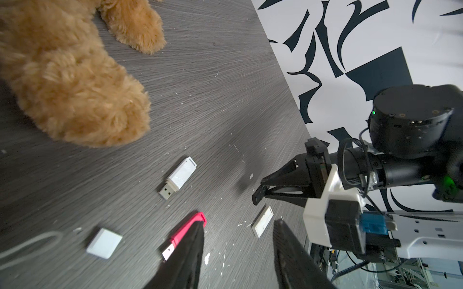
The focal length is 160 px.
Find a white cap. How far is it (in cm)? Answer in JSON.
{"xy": [104, 242], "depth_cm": 13.1}
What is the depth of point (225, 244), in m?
0.222
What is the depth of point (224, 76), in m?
0.320
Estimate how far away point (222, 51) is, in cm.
34.0
